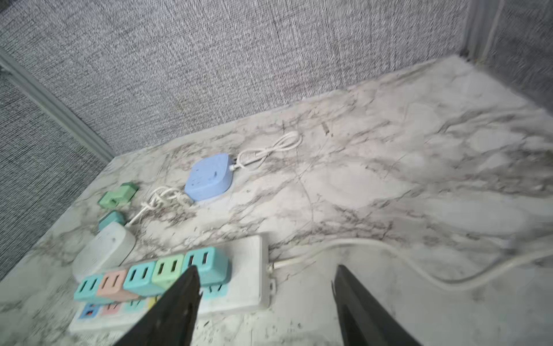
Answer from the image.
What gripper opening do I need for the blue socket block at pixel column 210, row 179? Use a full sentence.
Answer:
From the image, the width of the blue socket block at pixel column 210, row 179 is estimated at 10.3 centimetres.
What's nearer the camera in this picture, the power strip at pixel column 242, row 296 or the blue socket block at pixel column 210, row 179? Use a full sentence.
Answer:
Of the power strip at pixel column 242, row 296 and the blue socket block at pixel column 210, row 179, the camera is closer to the power strip.
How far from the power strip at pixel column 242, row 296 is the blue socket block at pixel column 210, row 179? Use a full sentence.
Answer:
Between the blue socket block at pixel column 210, row 179 and the power strip at pixel column 242, row 296, the distance is 22.8 centimetres.
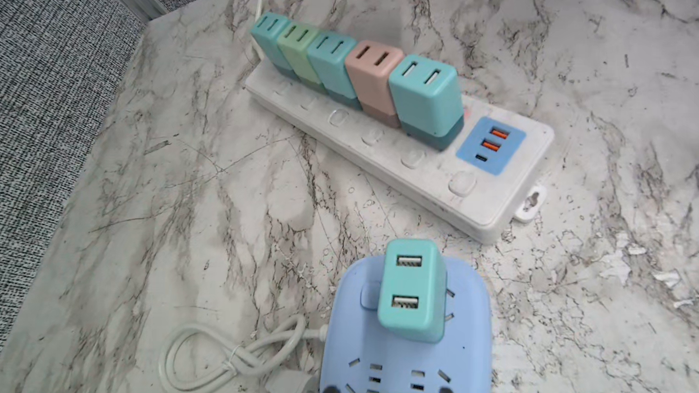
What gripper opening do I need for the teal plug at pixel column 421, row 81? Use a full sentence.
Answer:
From the image, the width of the teal plug at pixel column 421, row 81 is estimated at 4.1 centimetres.
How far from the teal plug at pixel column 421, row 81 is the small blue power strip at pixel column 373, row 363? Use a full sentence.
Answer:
Between the small blue power strip at pixel column 373, row 363 and the teal plug at pixel column 421, row 81, the distance is 15.2 centimetres.
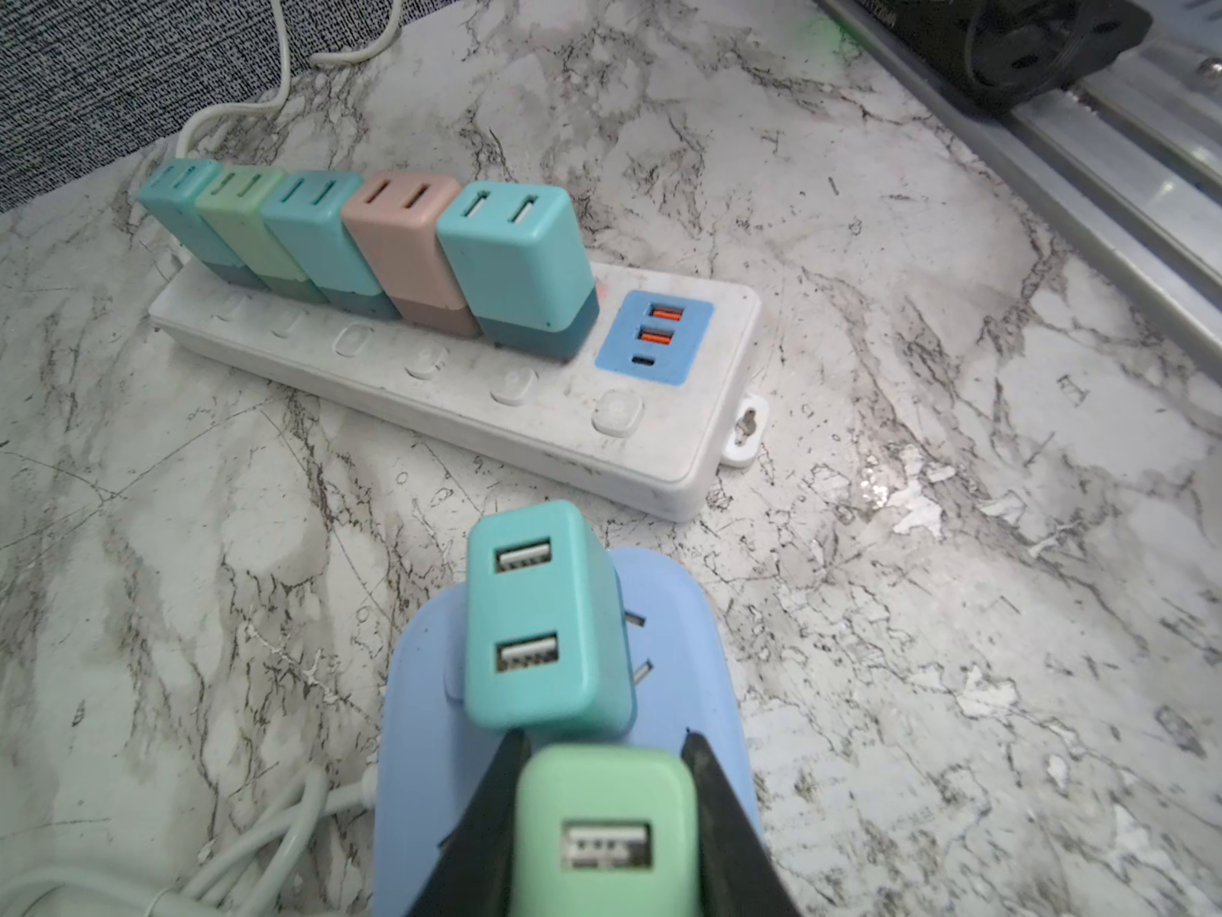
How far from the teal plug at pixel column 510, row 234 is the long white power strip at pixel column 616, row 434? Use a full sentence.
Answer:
Between the long white power strip at pixel column 616, row 434 and the teal plug at pixel column 510, row 234, the distance is 6.3 centimetres.
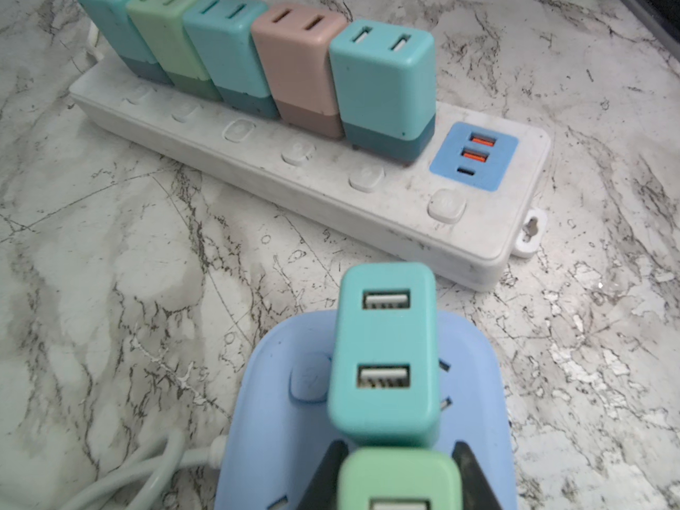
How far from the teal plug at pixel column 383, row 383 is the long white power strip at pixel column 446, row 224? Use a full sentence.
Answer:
Between the long white power strip at pixel column 446, row 224 and the teal plug at pixel column 383, row 383, the distance is 8.5 centimetres.
